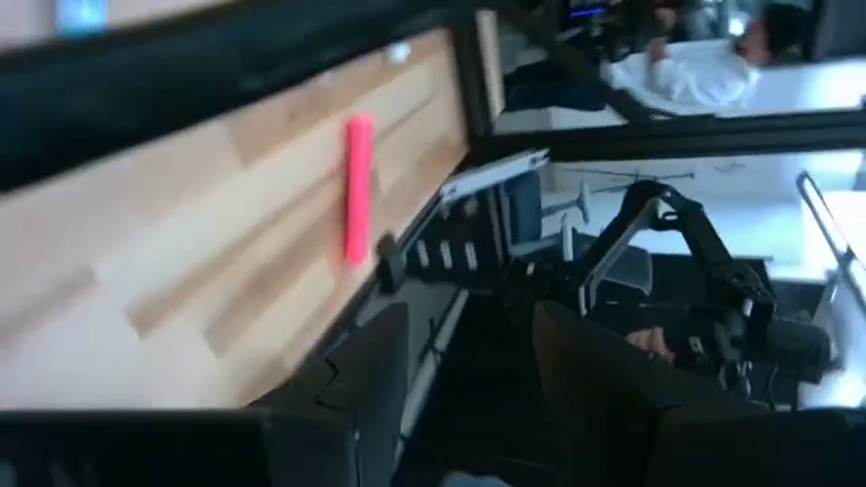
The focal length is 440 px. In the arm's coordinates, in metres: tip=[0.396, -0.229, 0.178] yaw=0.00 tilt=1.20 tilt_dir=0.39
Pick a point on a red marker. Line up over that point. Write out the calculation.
Red marker: at (361, 121)
Spot straight below the gripper: (56, 296)
Error right in the picture ≈ 0.200 m
Error up in the picture ≈ 0.126 m
Picture right, in the arm's axes = (cos(yaw), sin(yaw)) = (cos(0.00), sin(0.00)) = (1.000, 0.000)
Picture up, in the arm's axes = (-sin(yaw), cos(yaw)) = (0.000, 1.000)
Move = error right * picture right + error up * picture up = 0.200 * (1.000, 0.000) + 0.126 * (0.000, 1.000) = (0.200, 0.126) m
New position = tip + move = (0.396, -0.229) + (0.200, 0.126) = (0.596, -0.103) m
Length of the move = sqrt(0.200^2 + 0.126^2) = 0.236 m
Already lined up (within 0.02 m)? 0.236 >= 0.02, so no
